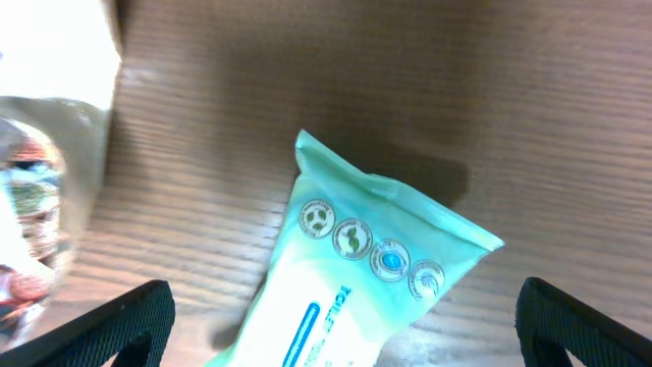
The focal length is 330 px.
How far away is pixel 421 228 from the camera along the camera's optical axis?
122 mm

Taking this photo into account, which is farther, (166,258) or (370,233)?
(166,258)

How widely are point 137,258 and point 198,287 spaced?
3.4cm

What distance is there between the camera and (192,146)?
0.507 feet

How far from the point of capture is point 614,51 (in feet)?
0.439

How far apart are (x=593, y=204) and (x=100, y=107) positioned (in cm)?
22.6

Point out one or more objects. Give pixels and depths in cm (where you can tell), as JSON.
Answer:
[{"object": "teal wipes packet", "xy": [357, 275], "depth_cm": 11.9}, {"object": "clear snack bag", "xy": [36, 194]}, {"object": "desk", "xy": [307, 71], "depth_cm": 14.5}]

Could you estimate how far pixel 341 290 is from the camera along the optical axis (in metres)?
0.120

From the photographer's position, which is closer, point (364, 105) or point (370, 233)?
point (370, 233)

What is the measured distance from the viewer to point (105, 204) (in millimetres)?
163

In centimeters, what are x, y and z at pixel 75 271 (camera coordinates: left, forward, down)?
(13.2, 17.1, 4.5)

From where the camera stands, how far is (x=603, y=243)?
0.485ft

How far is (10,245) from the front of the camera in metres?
0.115

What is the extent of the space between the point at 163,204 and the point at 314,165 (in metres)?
0.082

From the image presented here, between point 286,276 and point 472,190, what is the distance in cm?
9.0

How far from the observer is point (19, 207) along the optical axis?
0.380 feet

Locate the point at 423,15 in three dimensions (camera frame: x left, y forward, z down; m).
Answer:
(-0.040, 0.137, -0.071)

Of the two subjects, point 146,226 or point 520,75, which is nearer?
point 520,75
